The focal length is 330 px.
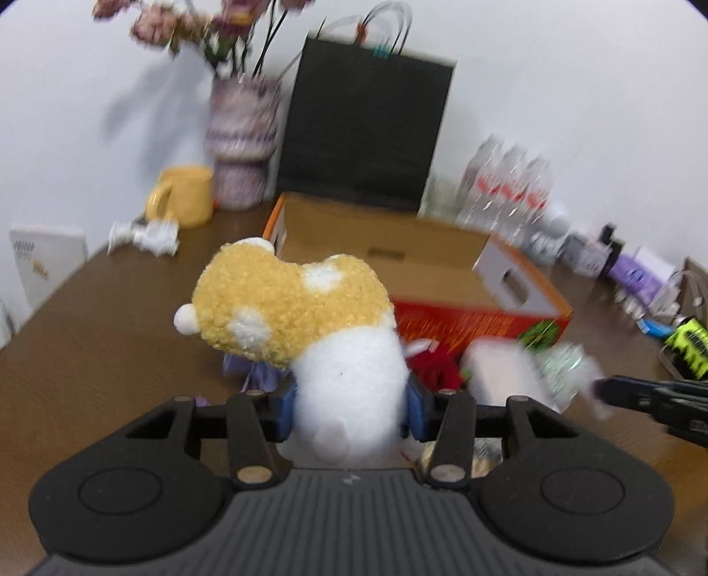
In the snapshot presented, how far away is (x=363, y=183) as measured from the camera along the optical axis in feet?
1.792

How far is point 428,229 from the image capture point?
0.481m

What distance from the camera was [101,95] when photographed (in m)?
0.497

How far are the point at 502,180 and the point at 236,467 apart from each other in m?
0.691

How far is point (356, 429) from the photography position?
112 mm

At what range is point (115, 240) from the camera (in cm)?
37.0

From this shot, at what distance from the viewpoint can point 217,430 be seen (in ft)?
0.292

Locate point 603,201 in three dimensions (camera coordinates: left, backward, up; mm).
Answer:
(-663, -662, 252)

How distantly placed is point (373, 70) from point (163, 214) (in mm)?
409

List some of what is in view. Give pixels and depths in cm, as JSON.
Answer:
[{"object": "yellow mug", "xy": [184, 200], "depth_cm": 44.8}, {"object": "open cardboard box", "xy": [389, 262], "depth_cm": 48.8}, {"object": "black paper bag", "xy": [367, 124], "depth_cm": 49.5}, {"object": "vase", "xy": [241, 146], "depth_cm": 49.4}, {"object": "white packet", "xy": [504, 377], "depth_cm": 26.2}]

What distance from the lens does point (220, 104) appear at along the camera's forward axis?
1.482 ft

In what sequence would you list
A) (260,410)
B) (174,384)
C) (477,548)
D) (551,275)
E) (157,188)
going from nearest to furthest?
(477,548), (260,410), (174,384), (157,188), (551,275)

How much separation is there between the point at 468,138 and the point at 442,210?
17.3 cm

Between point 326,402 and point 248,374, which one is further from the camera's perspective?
point 248,374

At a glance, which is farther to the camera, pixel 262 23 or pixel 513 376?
pixel 262 23

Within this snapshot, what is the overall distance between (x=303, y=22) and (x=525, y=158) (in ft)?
1.798

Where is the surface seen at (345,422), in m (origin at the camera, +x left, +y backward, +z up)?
(0.003, -0.113, -0.045)

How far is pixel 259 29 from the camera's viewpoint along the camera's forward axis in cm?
47.0
